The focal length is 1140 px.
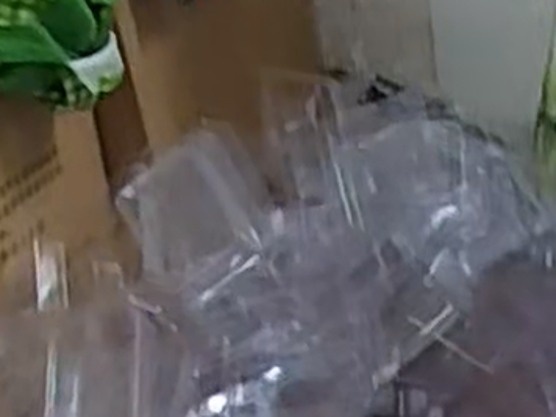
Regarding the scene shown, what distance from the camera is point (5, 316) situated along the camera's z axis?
0.663m

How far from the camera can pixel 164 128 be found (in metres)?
0.800

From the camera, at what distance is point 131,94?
788 mm

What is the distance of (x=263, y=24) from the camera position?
964 mm

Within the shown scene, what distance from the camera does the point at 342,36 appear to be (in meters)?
1.092

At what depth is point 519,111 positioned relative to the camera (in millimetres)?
1037

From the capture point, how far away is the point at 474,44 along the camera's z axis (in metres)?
1.041

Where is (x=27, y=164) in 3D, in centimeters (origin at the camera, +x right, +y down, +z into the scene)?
(-15.3, -2.7, 70.6)

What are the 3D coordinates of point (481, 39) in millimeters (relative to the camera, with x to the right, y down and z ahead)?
(188, -156, 1037)

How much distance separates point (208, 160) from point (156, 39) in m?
0.180

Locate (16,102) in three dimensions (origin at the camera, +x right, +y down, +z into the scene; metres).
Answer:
(-0.157, -0.064, 0.697)

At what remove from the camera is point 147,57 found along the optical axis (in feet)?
2.581

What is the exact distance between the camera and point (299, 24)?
41.12 inches
